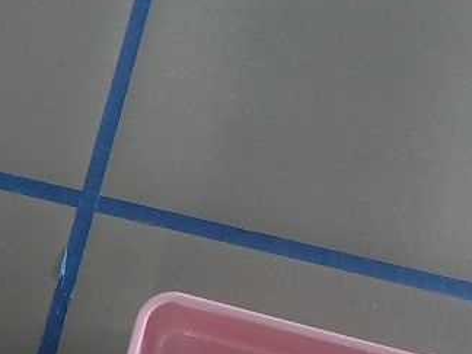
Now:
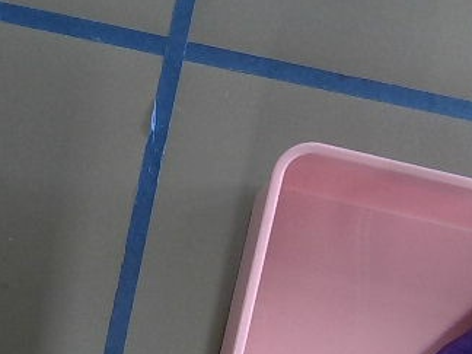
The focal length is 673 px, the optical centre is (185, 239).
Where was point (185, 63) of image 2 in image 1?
[96, 214]
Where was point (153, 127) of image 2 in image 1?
[63, 272]
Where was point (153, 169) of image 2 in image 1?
[61, 311]
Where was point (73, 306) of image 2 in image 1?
out of view
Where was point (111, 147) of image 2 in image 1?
[22, 290]
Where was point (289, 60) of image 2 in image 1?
[192, 214]
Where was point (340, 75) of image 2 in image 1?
[239, 229]
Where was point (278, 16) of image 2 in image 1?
[184, 175]
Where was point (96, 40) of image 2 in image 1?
[16, 191]
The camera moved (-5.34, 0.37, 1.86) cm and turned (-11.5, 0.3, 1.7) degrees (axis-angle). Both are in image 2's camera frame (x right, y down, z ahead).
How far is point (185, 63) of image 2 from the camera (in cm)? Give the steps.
Same point in image 1: (96, 214)
Lens distortion: small
Without the rotation = (96, 214) rotated by (11.5, -0.3, -1.7) degrees = (87, 79)
Shift in x = 87 - 185 = -98 px
Pixels from centre = 87 - 185 = -98 px
Depth = (focal length · move right - pixels from centre · move ahead) / shift = (673 · (-5.34) - (-98) · 1.86) / (-98) = (-3593.82 - (-182.28)) / (-98) = -3411.54 / (-98) = 34.8 cm
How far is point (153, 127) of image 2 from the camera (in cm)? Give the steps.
Same point in image 1: (63, 272)
Lens distortion: small
Without the rotation = (63, 272) rotated by (11.5, -0.3, -1.7) degrees = (57, 140)
Shift in x = 57 - 153 = -96 px
Pixels from centre = 57 - 185 = -128 px
Depth = (focal length · move right - pixels from centre · move ahead) / shift = (673 · (-5.34) - (-128) · 1.86) / (-96) = (-3593.82 - (-238.08)) / (-96) = -3355.74 / (-96) = 35.0 cm
